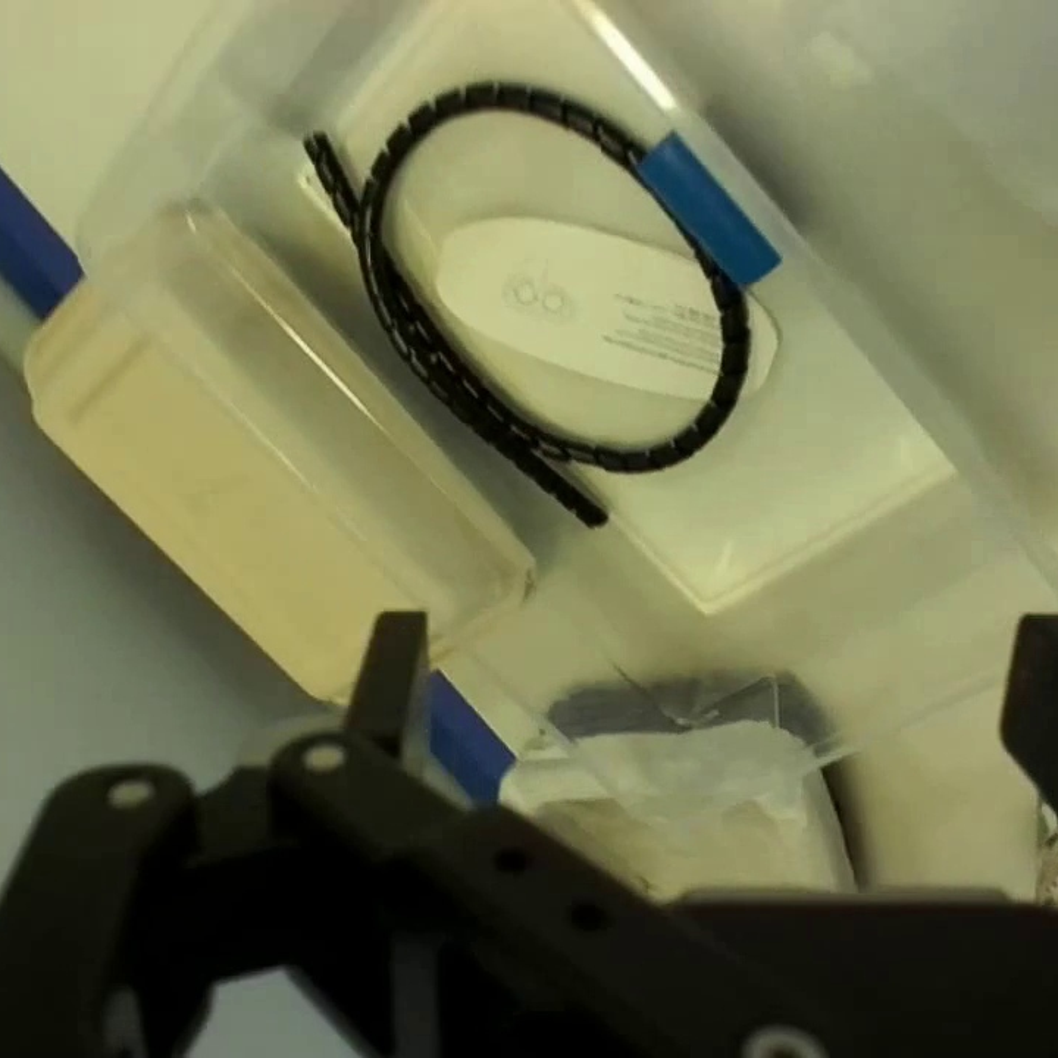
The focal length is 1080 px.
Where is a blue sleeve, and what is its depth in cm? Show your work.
Pixel: (707, 209)
Endpoints: (652, 148), (763, 275)
Size in pixels = √((763 − 652)² + (275 − 148)²) = 169 px
Actual size ≈ 6.3 cm
Depth = focal length × actual size ÷ size in pixels = 1080 × 6.3 ÷ 169 = 40.3 cm
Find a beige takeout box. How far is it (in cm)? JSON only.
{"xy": [177, 485], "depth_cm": 47.8}
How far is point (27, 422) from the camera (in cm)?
58.4
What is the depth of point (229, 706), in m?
0.62
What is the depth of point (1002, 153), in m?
0.38
